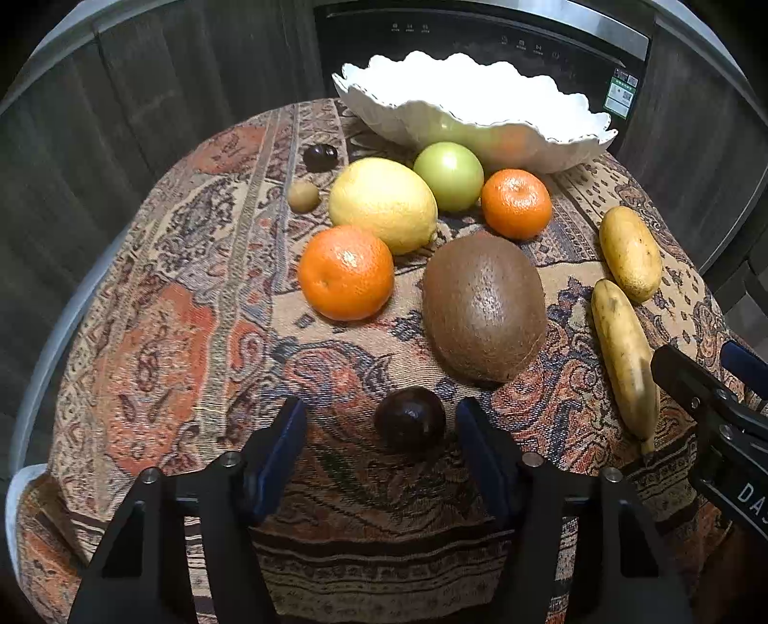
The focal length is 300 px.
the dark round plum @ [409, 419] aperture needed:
2.7 centimeters
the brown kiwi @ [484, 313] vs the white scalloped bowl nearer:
the brown kiwi
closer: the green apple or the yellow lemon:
the yellow lemon
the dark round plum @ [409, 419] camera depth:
10.4 centimeters
